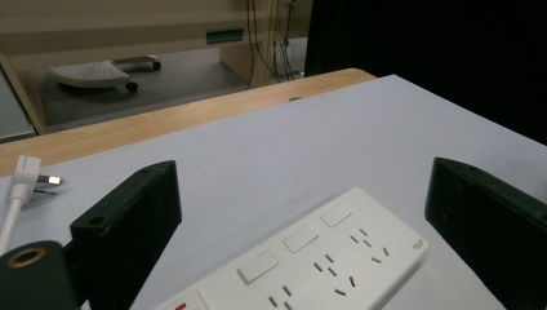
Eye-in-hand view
<question>So how far away from us is the strip @ (303, 257) in this picture? Report lengths in millimeters. A rough figure will do.</question>
<answer>218 millimeters</answer>
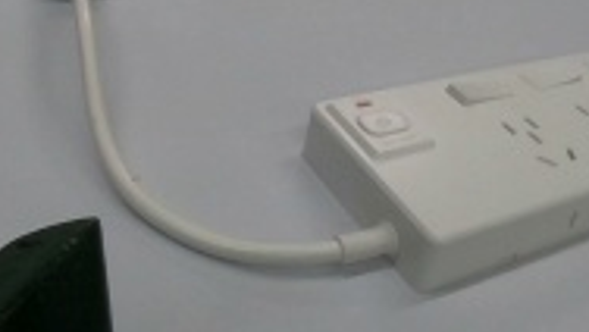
<question>So how far away from us is the power strip @ (556, 145) in this picture? Report lengths in millimeters. A rough figure will do.</question>
<answer>269 millimeters</answer>
